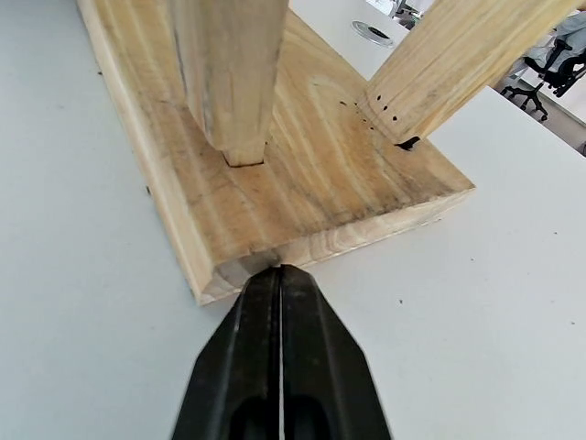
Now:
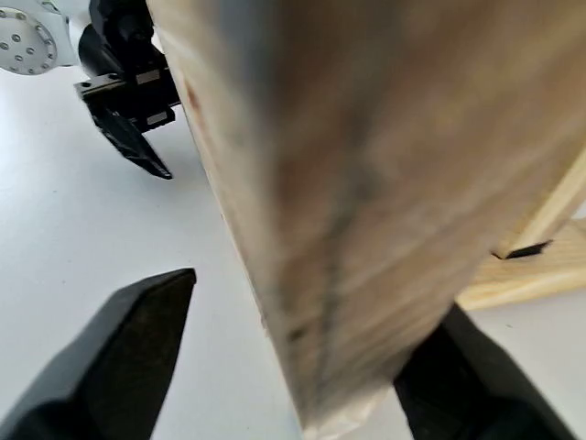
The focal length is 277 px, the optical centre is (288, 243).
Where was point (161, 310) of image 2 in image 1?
on the gripper
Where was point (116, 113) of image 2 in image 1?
out of view
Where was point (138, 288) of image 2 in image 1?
on the gripper
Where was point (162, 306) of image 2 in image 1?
on the gripper
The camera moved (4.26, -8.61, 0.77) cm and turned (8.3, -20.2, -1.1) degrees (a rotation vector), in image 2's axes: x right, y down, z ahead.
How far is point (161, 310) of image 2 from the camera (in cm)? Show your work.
Match in image 1: it moves with the camera, so can't triangulate
Estimated depth ~ 7.5 cm
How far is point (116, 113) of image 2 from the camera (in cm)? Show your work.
Match in image 1: out of view, so can't triangulate
Estimated depth ~ 22.9 cm
